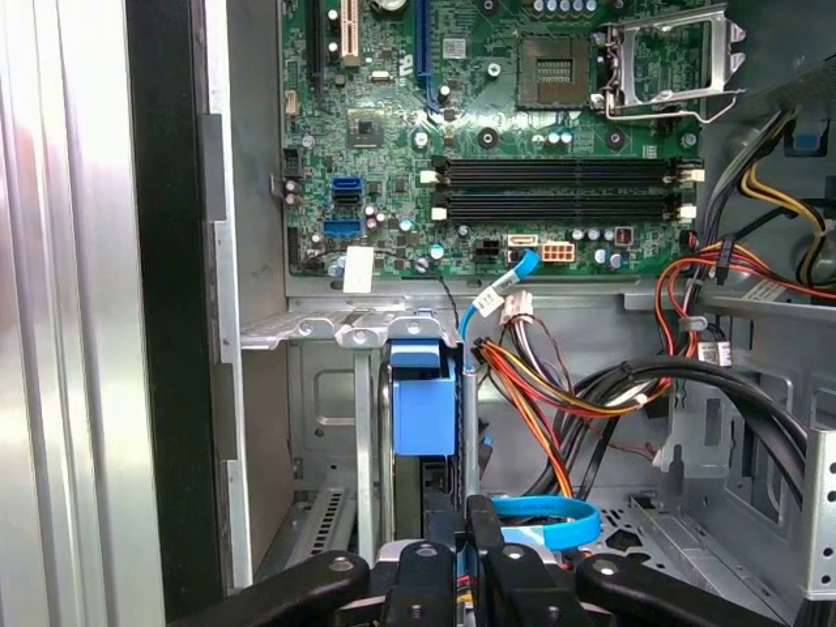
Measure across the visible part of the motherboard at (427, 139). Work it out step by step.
Real span ~ 24.5 cm
Edge pixels: (281, 139), (698, 139)
Span in the image = 698 - 281 = 417 px
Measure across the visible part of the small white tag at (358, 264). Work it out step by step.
Real span ~ 2.4 cm
Edge pixels: (357, 293), (360, 246)
Span in the image = sqrt((360 - 357)**2 + (293 - 246)**2) = 47 px
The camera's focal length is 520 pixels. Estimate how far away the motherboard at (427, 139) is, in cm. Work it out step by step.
Depth = focal length * real span / span in the image = 520 * 24.5 / 417 = 30.6 cm
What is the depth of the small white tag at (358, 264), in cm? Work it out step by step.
Depth = focal length * real span / span in the image = 520 * 2.4 / 47 = 26.6 cm
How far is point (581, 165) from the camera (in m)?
0.300
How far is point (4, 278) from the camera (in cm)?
32.9
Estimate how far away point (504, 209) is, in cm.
30.1
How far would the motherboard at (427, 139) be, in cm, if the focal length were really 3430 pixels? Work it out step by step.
Depth = focal length * real span / span in the image = 3430 * 24.5 / 417 = 201.5 cm
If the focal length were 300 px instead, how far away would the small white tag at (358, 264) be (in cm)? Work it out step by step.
Depth = focal length * real span / span in the image = 300 * 2.4 / 47 = 15.3 cm
